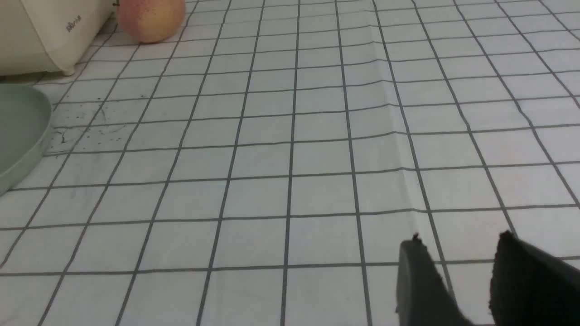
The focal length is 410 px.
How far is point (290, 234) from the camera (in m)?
0.269
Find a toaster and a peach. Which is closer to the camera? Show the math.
Toaster: pixel (45, 36), depth: about 40.6 cm
Peach: pixel (152, 17), depth: about 46.5 cm
Comparison: 40.6 < 46.5
Answer: toaster
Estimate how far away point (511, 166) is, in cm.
28.2
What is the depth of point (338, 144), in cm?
32.5
